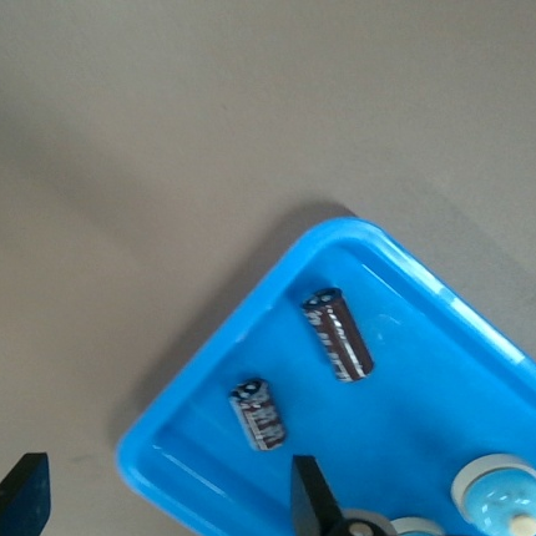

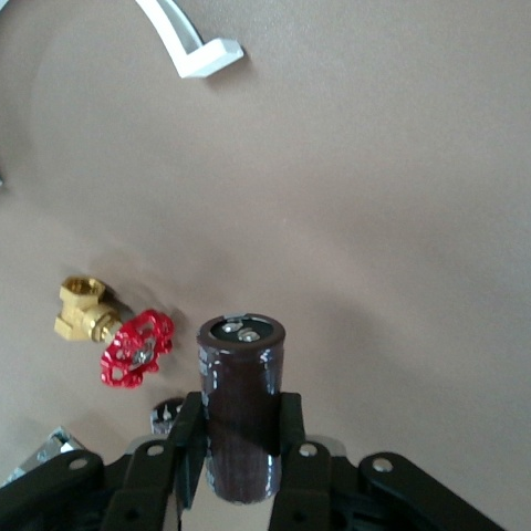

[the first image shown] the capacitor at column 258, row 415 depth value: 13 inches.
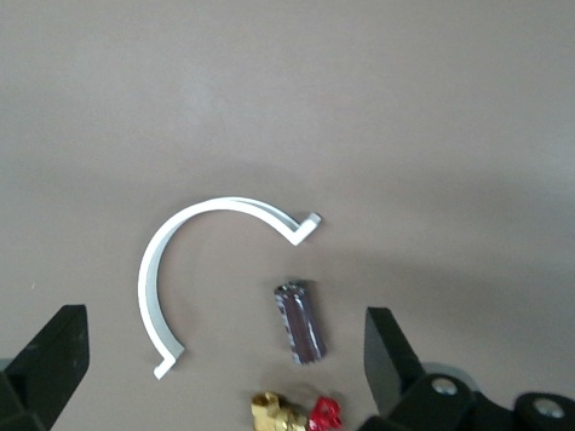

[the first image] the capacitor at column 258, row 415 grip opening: 1 inch.
